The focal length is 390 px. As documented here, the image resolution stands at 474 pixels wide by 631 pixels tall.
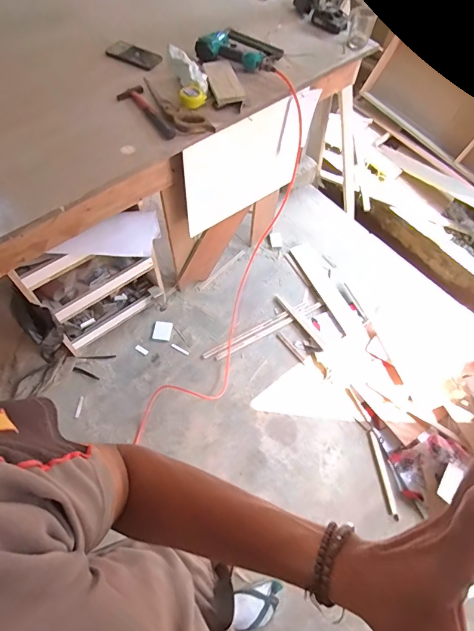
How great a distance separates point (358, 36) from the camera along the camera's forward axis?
52.23 inches

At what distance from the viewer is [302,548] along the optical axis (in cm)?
28.3

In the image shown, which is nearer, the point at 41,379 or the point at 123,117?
the point at 123,117

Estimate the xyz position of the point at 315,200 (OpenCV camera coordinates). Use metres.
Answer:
(0.453, -0.663, 2.253)

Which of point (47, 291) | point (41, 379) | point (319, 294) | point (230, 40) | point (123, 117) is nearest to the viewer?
point (123, 117)

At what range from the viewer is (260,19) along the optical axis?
4.755ft

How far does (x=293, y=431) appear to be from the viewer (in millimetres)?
1613

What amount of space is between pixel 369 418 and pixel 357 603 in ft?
4.770

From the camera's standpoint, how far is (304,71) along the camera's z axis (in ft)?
4.082

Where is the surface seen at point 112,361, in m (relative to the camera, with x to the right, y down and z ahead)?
(-0.554, 0.203, 1.737)

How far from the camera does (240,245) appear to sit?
2.028m

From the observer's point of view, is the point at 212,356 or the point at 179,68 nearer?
the point at 179,68

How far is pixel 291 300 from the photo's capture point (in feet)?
6.141

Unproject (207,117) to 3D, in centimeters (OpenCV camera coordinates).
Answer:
(-8.2, -55.0, 108.1)

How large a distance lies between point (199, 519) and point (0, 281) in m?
1.918

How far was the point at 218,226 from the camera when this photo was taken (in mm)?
1574

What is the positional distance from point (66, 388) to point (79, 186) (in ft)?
3.289

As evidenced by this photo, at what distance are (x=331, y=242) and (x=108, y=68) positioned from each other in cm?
131.6

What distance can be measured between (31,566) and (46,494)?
0.032 metres

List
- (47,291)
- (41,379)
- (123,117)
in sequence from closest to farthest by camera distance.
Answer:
(123,117) < (47,291) < (41,379)

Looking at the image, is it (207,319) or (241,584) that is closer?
(241,584)

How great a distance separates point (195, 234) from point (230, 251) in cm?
52.7

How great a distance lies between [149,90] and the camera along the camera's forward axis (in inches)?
44.99
